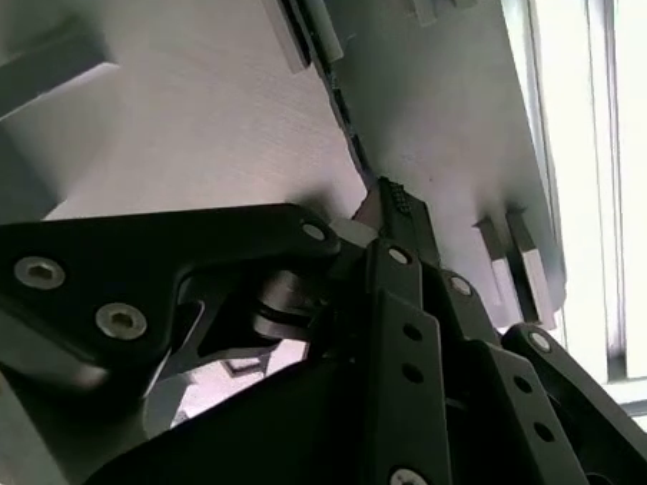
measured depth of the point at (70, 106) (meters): 0.187
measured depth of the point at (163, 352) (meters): 0.077
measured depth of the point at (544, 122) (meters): 0.183
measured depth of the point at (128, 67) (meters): 0.179
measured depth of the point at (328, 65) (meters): 0.159
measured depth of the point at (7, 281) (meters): 0.075
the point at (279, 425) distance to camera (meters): 0.075
